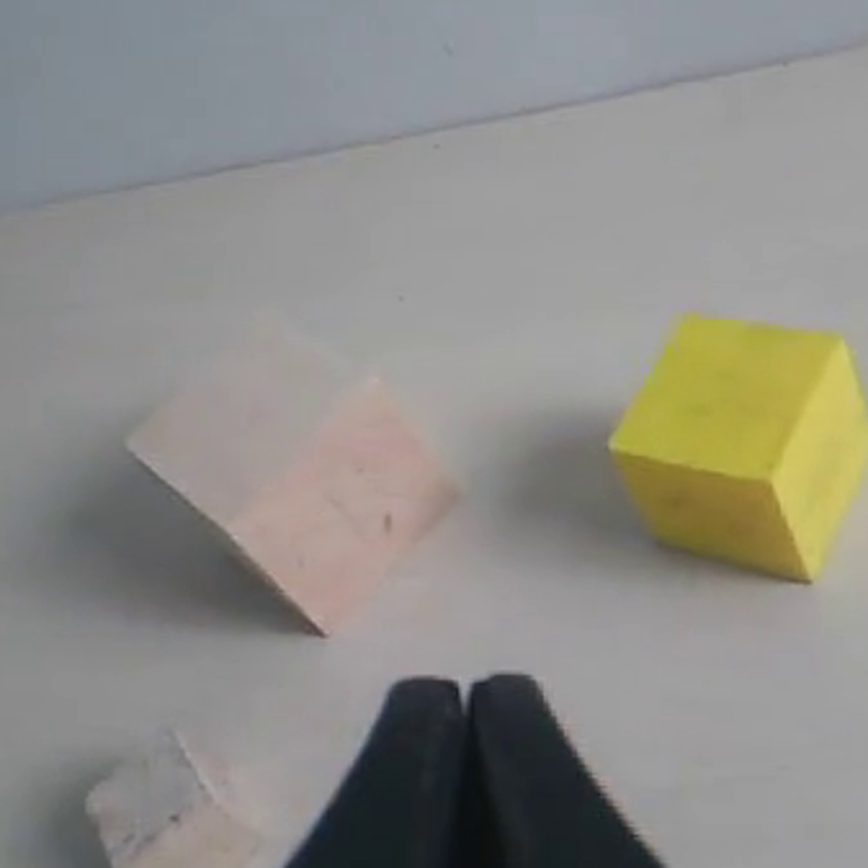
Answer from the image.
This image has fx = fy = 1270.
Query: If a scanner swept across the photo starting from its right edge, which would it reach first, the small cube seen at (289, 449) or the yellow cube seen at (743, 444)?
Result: The yellow cube
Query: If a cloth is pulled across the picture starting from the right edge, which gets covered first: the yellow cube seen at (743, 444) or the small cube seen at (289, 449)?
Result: The yellow cube
